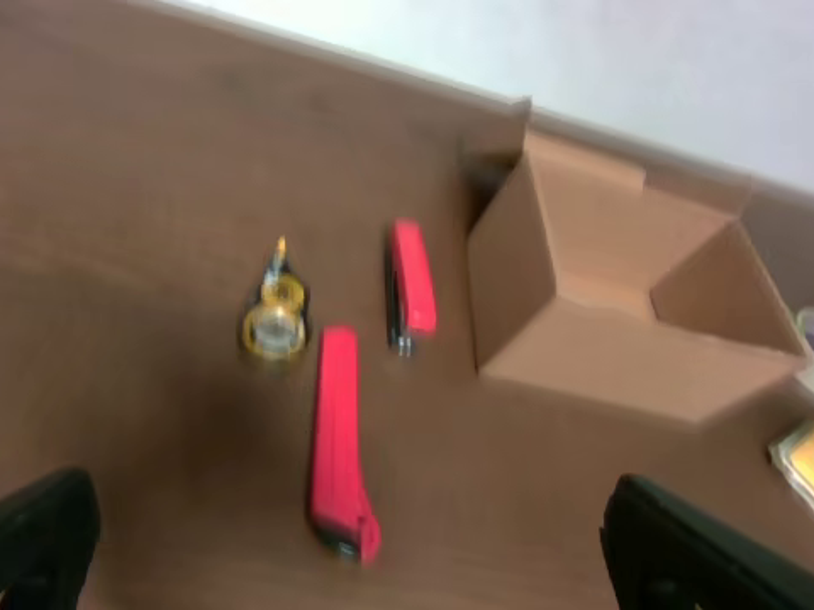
gap between jaw tips and the red stapler at pixel 341,517, in metres? -> 0.211 meters
